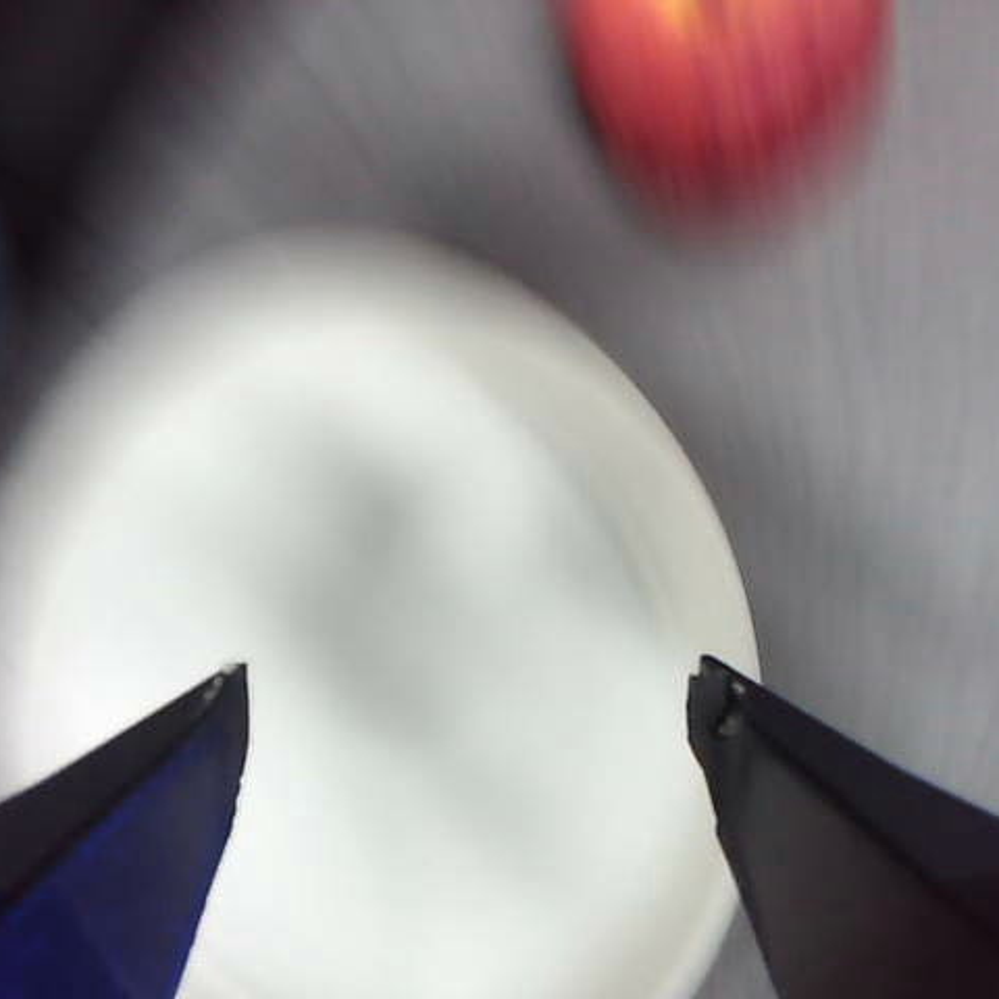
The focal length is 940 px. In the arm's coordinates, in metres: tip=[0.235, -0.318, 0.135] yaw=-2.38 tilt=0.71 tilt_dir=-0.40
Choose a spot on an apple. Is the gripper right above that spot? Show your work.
Apple: at (727, 82)
Going straight down, the gripper lands at: (639, 752)
Offset right in the image ≈ 0.037 m
Offset up in the image ≈ 0.133 m
Image right, in the arm's axes = (cos(yaw), sin(yaw)) = (cos(-2.38), sin(-2.38)) = (-0.724, -0.690)
Image up, in the arm's axes = (-sin(yaw), cos(yaw)) = (0.690, -0.724)
Move = offset right · image right + offset up · image up = 0.037 · (-0.724, -0.690) + 0.133 · (0.690, -0.724) = (0.065, -0.122) m
New position = tip + move = (0.235, -0.318) + (0.065, -0.122) = (0.300, -0.440) m
Distance to move = √(0.065² + (-0.122)²) = 0.138 m
Lined up (within 0.02 m)? 0.138 ≥ 0.02, so no
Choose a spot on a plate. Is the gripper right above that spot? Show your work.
Plate: at (352, 627)
Going straight down, the gripper lands at: (639, 752)
Offset right in the image ≈ -0.078 m
Offset up in the image ≈ 0.034 m
Image right, in the arm's axes = (cos(yaw), sin(yaw)) = (cos(-2.38), sin(-2.38)) = (-0.724, -0.690)
Image up, in the arm's axes = (-sin(yaw), cos(yaw)) = (0.690, -0.724)
Move = offset right · image right + offset up · image up = -0.078 · (-0.724, -0.690) + 0.034 · (0.690, -0.724) = (0.080, 0.029) m
New position = tip + move = (0.235, -0.318) + (0.080, 0.029) = (0.315, -0.289) m
Distance to move = √(0.080² + 0.029²) = 0.085 m
Lined up (within 0.02 m)? 0.085 ≥ 0.02, so no
